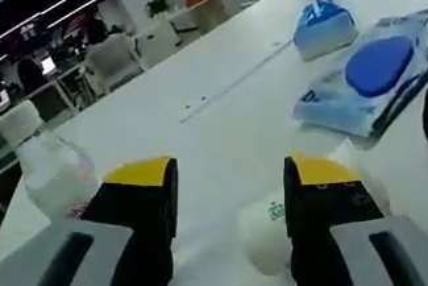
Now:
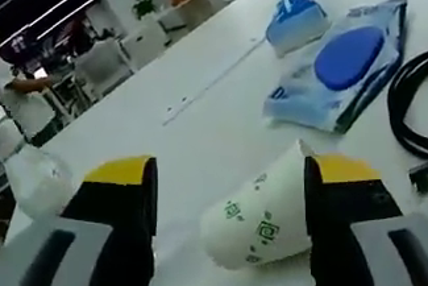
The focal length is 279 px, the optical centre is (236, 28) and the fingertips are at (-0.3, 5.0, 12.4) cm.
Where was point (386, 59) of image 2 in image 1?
[417, 69]
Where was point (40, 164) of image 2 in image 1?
[59, 151]
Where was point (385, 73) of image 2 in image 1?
[417, 81]
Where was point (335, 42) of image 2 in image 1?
[365, 50]
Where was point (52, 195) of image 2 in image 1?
[69, 188]
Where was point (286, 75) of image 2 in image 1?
[316, 80]
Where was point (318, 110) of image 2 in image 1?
[352, 114]
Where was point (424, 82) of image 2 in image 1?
out of view
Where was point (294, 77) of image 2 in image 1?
[324, 81]
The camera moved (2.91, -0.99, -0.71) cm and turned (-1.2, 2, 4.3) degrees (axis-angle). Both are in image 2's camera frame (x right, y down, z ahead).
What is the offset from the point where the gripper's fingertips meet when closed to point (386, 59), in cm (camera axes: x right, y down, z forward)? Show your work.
In image 1: (417, 69)
Lens distortion: too large to triangulate
Depth by eye ≈ 27.7 cm
Right of the camera ≈ 16.8 cm
Down from the camera ≈ 3.5 cm
From the fingertips = (right, down, depth) - fingertips = (16.8, 3.5, 27.7) - (-0.3, 5.0, 12.4) = (17.1, -1.5, 15.3) cm
Between the fingers? no
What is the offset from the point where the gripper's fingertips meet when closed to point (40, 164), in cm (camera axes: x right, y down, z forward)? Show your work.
In image 1: (59, 151)
Lens distortion: too large to triangulate
Depth by eye ≈ 15.1 cm
Right of the camera ≈ -14.7 cm
Down from the camera ≈ 10.1 cm
From the fingertips = (right, down, depth) - fingertips = (-14.7, 10.1, 15.1) - (-0.3, 5.0, 12.4) = (-14.4, 5.1, 2.7) cm
Between the fingers? no
